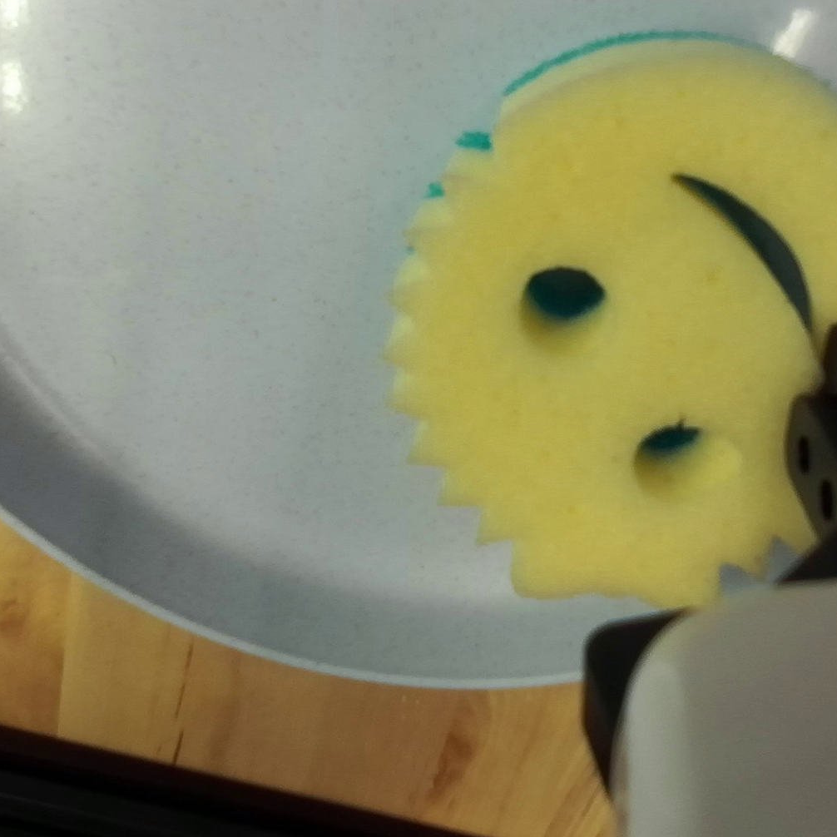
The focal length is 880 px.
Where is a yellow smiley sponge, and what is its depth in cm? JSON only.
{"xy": [605, 350], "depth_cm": 14.8}
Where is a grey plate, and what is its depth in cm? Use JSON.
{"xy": [89, 160], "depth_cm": 17.7}
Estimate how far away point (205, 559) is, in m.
0.209
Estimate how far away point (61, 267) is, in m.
0.187
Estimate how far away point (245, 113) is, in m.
0.172
